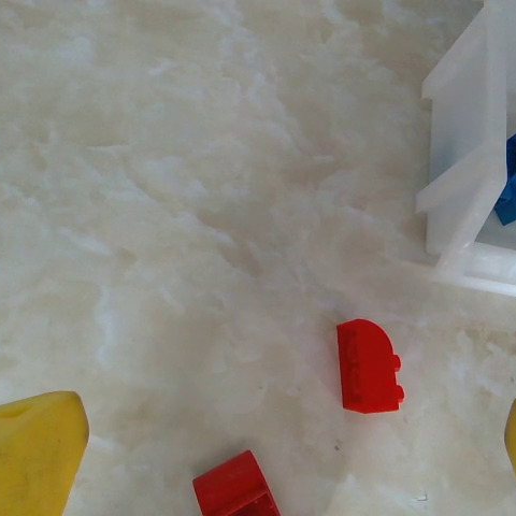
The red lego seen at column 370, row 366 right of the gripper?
Yes.

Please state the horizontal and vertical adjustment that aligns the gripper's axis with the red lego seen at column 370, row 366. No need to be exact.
Right by 4 cm and down by 7 cm.

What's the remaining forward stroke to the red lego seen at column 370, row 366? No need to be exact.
10 cm.

